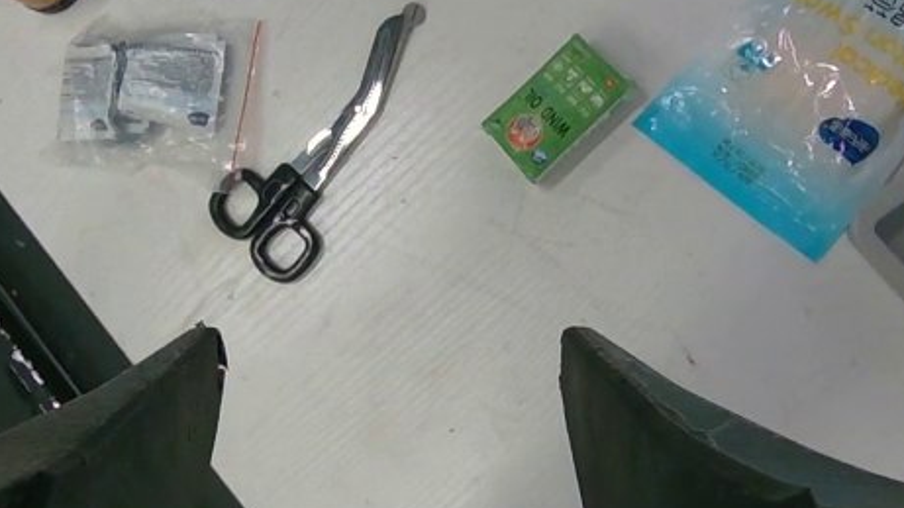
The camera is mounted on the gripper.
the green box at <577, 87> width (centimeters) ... 3.4
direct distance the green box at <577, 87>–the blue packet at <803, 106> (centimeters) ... 9.0
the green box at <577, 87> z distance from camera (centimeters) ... 32.0
